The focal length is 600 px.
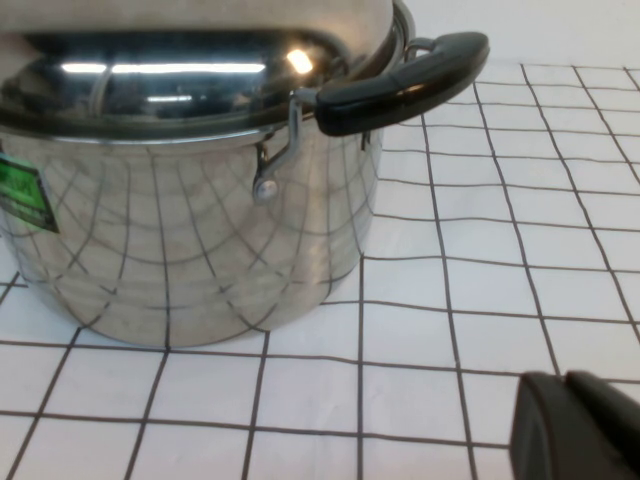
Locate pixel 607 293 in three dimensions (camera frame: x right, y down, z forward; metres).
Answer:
(0.174, 0.024, 0.367)

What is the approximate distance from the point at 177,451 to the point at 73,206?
0.382ft

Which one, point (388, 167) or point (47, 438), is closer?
point (47, 438)

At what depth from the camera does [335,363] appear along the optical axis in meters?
0.315

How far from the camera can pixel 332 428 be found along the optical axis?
0.287 m

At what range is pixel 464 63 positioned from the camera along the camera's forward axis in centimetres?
20.5

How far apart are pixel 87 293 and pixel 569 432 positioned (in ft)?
0.818

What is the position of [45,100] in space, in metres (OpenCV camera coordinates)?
(-0.099, -0.056, 0.223)

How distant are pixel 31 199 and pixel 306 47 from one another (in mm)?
130

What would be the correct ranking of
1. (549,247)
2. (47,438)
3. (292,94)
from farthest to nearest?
(549,247)
(47,438)
(292,94)

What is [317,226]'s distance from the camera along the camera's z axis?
289 mm

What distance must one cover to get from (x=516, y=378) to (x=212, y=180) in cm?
18.9

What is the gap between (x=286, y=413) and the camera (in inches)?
11.46

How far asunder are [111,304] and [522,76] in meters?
0.451

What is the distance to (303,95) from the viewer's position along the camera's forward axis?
193 mm

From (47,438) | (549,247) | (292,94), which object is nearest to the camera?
(292,94)

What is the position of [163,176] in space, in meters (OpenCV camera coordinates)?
(-0.058, -0.029, 0.230)

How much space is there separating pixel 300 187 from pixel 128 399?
13.2 cm

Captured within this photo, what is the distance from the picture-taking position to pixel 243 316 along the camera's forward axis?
0.306 meters

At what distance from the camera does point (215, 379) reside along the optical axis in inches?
11.93

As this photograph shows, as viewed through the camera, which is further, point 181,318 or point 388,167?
point 388,167

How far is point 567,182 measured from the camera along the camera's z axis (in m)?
0.452

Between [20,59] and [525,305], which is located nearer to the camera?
[20,59]
